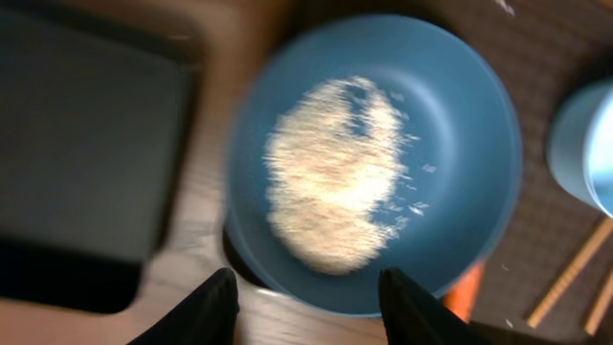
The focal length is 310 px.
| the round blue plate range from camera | 211 millimetres |
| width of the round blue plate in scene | 197 millimetres |
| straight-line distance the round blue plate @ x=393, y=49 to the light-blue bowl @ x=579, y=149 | 161 millimetres |
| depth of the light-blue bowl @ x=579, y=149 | 230 millimetres |
